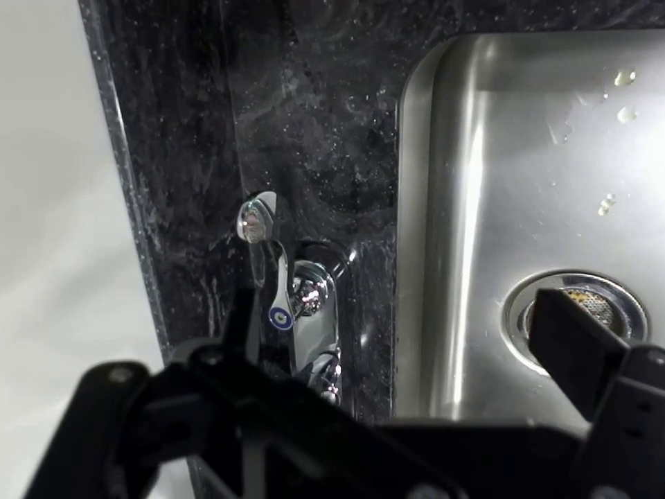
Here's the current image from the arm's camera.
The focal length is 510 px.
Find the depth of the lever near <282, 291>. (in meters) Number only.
0.324
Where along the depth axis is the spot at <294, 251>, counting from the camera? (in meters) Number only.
0.386
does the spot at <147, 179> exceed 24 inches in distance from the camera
No
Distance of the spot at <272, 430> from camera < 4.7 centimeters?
No
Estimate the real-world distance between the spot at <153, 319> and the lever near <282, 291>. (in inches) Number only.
3.4
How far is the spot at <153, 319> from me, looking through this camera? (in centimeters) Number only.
32.3
